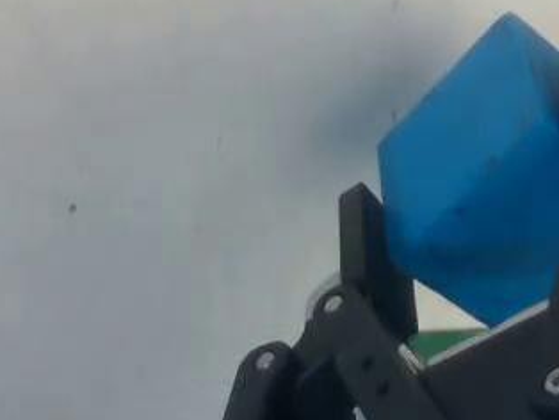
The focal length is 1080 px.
Input: Camera-to-point [223, 27] range?
Output: 34.1 centimeters.
Input: Figure out whether point [189, 365] or point [38, 75] is nearer the camera.
Output: Point [38, 75].
Input: Would you say point [321, 255] sits under 63 centimeters away from the camera? Write 1 for yes and 0 for no.
Output: 1
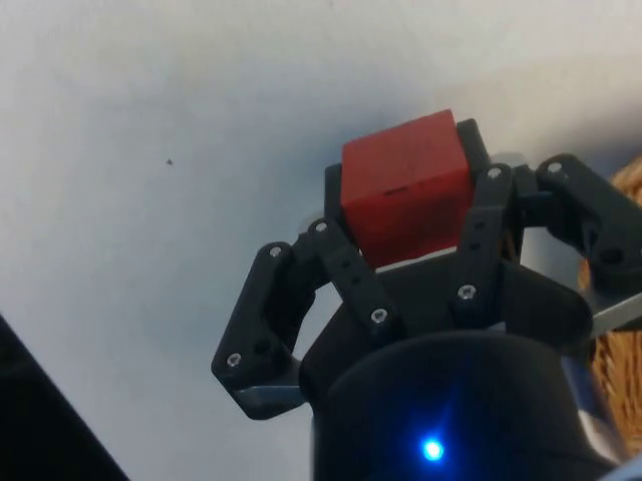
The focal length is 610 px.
Input: Camera-to-point [113, 111] range?
Output: 32.6 centimeters.
Input: Figure out whether point [23, 72] or point [45, 200] is nearer the camera.
Output: Point [23, 72].
Input: Would you say point [324, 100] sits under 20 centimeters away from the camera? Write 1 for yes and 0 for no.
Output: 0
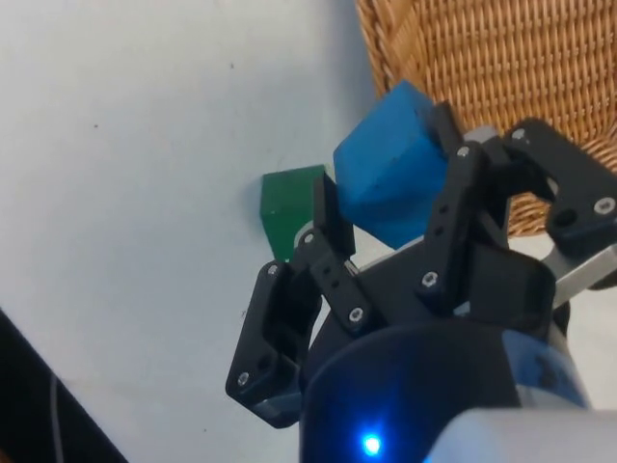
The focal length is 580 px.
Input: Camera-to-point [82, 122] range?
Output: 43.6 centimeters.
Input: Figure out whether point [202, 274] or point [321, 124] is nearer the camera.
Output: Point [321, 124].
Input: Would you say point [276, 185] sits under 100 centimeters away from the camera? Write 1 for yes and 0 for no.
Output: 1
